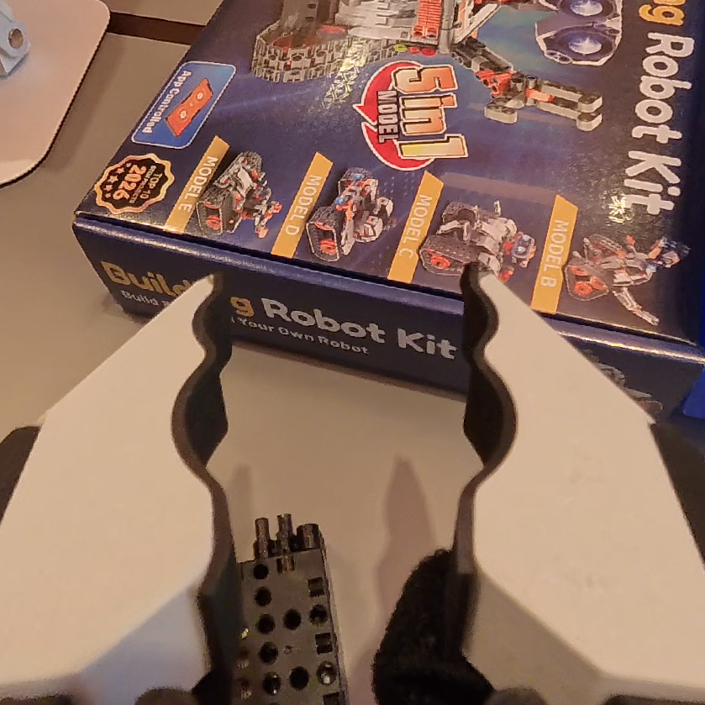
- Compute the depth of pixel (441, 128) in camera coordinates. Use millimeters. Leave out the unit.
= 258
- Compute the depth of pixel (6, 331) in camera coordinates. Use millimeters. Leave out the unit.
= 301
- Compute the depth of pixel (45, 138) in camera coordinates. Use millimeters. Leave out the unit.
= 363
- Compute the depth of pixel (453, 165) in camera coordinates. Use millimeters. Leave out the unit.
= 248
